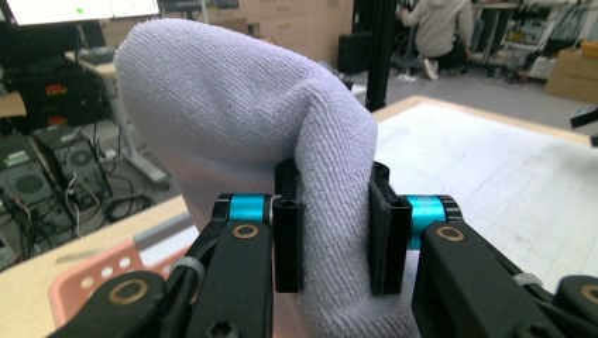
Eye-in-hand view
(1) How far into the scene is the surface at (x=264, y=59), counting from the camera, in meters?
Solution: That's 0.10 m.
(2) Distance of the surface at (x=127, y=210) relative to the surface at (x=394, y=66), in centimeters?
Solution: I get 331 cm.
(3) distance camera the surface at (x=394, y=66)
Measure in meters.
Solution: Approximately 3.69 m.
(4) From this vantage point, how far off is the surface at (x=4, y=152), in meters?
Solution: Approximately 1.21 m.
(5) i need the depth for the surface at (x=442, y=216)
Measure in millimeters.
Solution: 81 mm from the camera.
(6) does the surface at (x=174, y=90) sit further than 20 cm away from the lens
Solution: No
